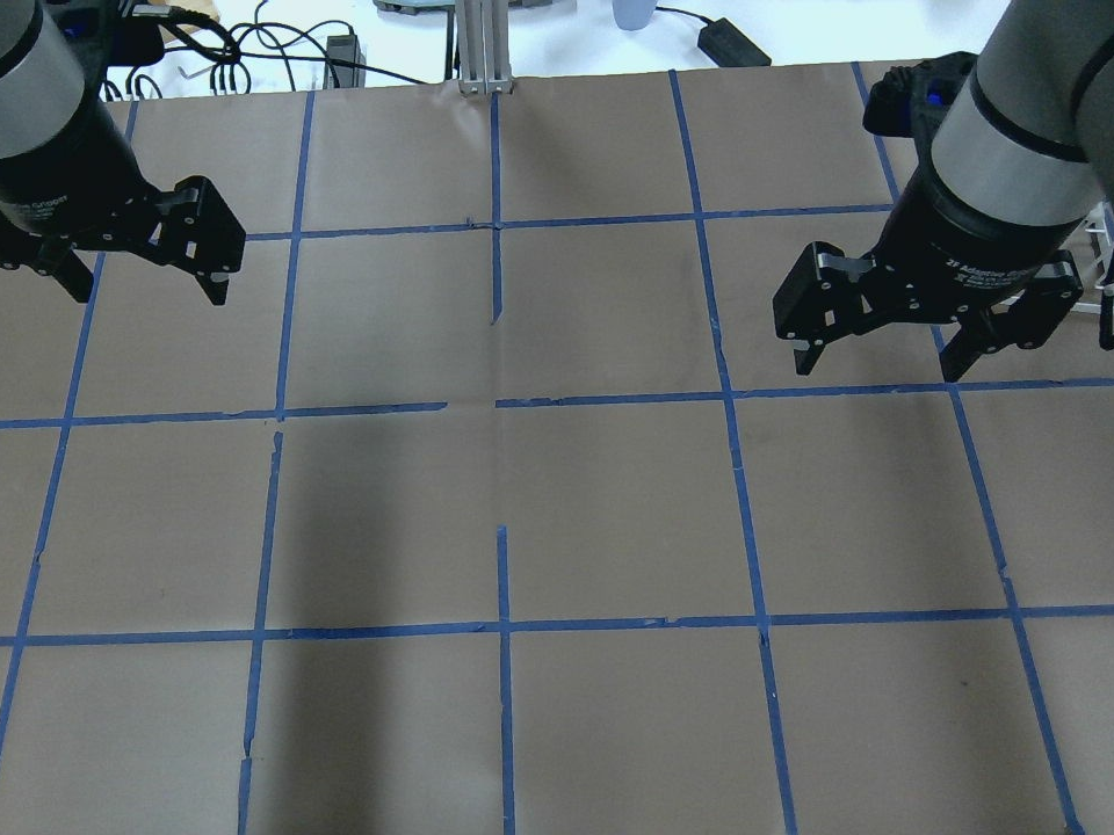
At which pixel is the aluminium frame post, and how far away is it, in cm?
(484, 26), 97.3 cm
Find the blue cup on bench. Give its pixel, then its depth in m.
(631, 15), 1.190 m
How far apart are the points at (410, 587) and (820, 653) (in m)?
0.395
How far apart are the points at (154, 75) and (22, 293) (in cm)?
43.4
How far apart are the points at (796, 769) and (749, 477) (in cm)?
27.6
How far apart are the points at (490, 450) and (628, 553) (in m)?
0.179
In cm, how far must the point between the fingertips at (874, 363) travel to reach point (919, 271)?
13.4
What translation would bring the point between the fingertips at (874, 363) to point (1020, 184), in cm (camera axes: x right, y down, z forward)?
-2.9, -6.2, -18.7
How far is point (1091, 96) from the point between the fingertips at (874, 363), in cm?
27.2
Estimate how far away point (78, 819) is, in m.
0.737
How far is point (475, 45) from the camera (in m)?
0.996
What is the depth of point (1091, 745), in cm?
72.0
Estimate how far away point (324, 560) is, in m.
0.826
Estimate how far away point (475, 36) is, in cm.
98.5
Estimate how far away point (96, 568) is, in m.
0.828
